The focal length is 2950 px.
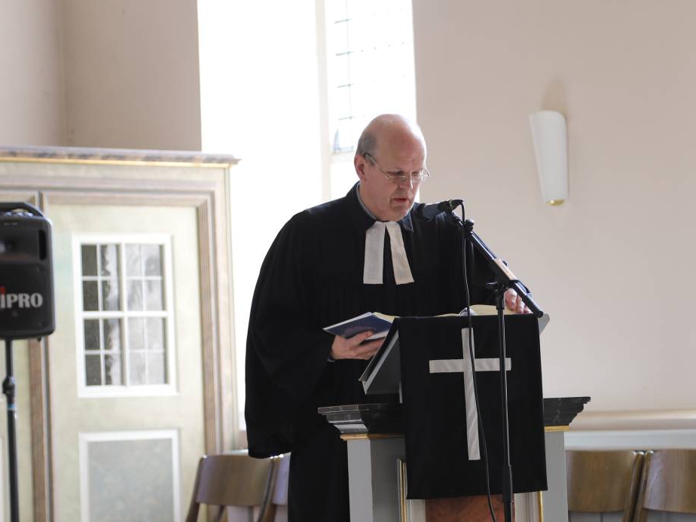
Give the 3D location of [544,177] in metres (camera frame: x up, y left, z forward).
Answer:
(0.38, -0.89, 13.33)

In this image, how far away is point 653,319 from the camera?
1279cm

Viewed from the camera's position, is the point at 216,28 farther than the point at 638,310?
Yes

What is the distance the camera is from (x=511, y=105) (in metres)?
13.8

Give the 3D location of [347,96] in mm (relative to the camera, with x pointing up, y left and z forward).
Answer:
(950, 2, 16984)

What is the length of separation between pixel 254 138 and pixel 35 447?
2961mm

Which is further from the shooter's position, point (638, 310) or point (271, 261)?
point (638, 310)

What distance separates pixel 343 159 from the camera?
16.9 metres

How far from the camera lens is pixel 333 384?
24.5 ft

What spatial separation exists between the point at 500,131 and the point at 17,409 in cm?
270

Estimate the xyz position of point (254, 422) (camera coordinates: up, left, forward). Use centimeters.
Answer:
(-41, 24, 750)

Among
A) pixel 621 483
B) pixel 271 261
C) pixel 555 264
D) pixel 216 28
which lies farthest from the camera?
pixel 216 28

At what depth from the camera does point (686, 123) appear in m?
12.6

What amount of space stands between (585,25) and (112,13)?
4622mm

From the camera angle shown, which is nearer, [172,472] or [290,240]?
[290,240]

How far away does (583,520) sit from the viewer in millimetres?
11498

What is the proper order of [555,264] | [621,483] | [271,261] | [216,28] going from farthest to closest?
[216,28] → [555,264] → [621,483] → [271,261]

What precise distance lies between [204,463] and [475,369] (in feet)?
27.1

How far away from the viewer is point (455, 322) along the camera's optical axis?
21.0ft

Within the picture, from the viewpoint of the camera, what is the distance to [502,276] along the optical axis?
648cm

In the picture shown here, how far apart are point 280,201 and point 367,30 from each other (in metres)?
1.12

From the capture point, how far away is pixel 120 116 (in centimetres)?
1694

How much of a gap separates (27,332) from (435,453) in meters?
6.42
